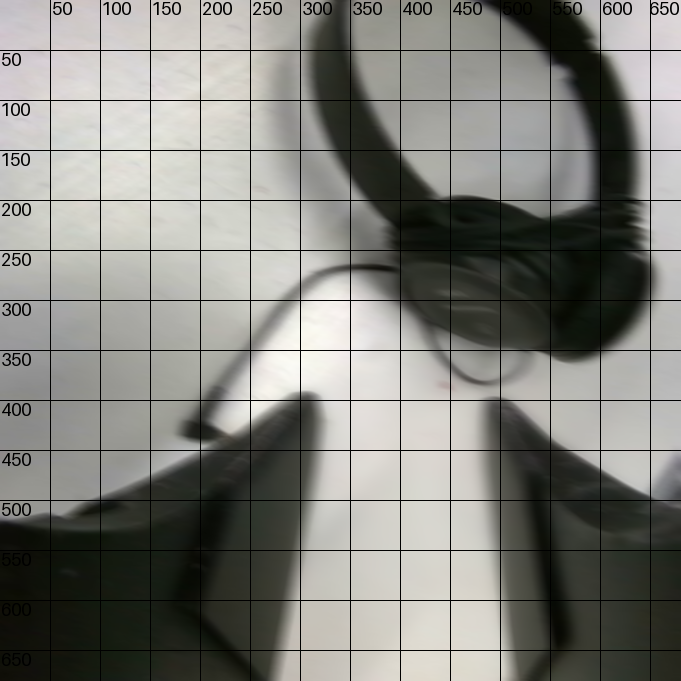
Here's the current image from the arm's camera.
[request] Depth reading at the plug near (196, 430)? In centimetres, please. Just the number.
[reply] 21
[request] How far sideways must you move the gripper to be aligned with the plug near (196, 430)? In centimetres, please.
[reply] left 8
